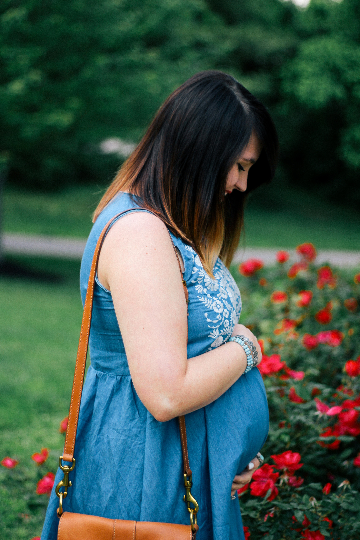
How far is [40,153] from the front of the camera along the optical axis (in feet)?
35.0

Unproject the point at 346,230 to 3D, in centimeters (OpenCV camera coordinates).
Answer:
(697, -165, 1974)

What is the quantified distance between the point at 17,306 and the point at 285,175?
919 inches

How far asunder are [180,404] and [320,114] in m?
26.0

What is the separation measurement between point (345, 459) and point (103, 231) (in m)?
1.53

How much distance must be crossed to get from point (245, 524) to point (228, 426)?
648 mm

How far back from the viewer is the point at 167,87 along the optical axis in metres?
10.2

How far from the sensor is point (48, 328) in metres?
6.15

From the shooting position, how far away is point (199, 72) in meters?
1.33

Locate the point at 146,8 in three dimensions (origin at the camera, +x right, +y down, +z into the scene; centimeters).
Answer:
(-68, -526, 948)

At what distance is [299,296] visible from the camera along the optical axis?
3176 millimetres

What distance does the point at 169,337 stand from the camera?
1.01 meters

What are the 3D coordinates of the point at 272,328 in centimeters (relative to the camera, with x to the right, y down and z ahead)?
(59, 37, 301)

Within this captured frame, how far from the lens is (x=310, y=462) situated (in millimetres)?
1971

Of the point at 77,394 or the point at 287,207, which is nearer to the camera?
the point at 77,394

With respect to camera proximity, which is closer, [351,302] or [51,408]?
[351,302]

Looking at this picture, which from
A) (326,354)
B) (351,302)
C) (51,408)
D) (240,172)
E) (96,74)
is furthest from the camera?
(96,74)

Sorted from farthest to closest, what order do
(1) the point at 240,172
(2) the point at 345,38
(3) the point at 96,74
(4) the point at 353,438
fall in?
1. (2) the point at 345,38
2. (3) the point at 96,74
3. (4) the point at 353,438
4. (1) the point at 240,172

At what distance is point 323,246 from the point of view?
15830 millimetres

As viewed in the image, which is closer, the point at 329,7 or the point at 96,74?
the point at 96,74

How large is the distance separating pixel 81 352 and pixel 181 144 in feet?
1.90

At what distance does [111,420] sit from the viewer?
4.05 ft

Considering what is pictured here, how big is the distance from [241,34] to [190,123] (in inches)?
910
